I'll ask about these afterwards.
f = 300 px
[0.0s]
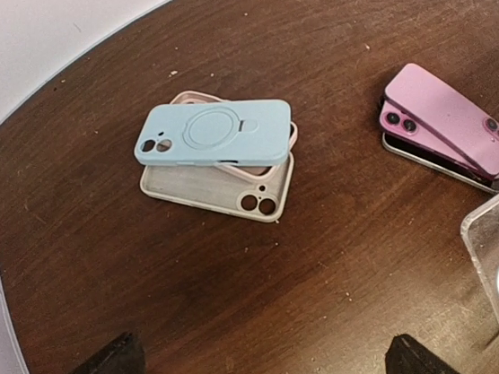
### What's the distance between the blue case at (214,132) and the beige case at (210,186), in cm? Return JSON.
{"estimate_cm": 5.4}

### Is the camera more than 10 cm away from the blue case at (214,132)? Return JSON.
{"estimate": true}

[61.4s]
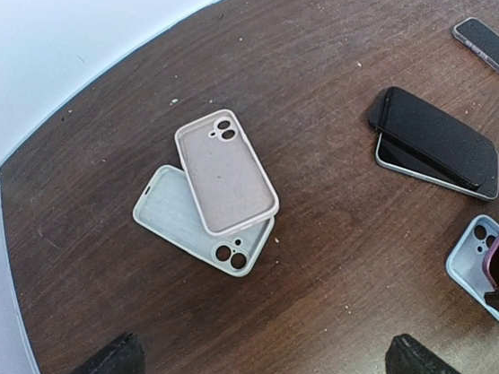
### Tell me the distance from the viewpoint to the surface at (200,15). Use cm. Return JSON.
{"estimate_cm": 47.1}

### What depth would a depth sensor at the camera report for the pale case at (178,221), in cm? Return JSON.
{"estimate_cm": 31.8}

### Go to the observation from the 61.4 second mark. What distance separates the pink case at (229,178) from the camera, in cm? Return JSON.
{"estimate_cm": 31.3}

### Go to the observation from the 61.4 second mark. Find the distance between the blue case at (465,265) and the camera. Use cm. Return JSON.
{"estimate_cm": 23.5}

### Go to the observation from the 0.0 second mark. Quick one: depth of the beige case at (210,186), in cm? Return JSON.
{"estimate_cm": 29.8}

